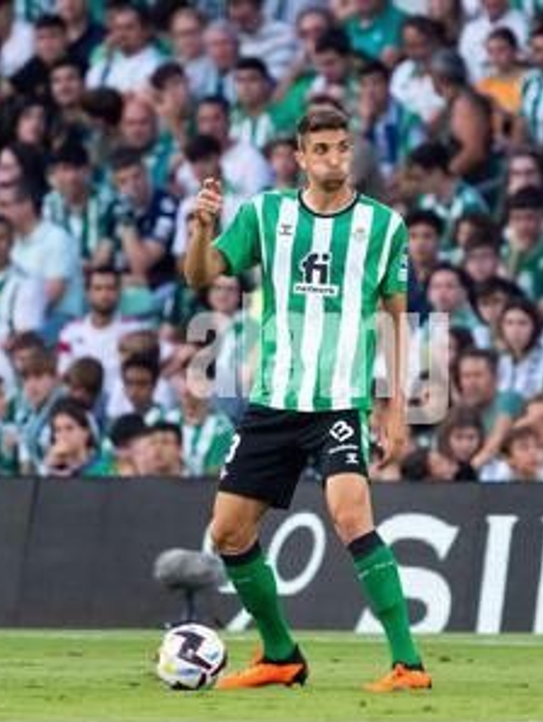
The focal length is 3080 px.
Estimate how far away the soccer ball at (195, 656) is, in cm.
1404.7
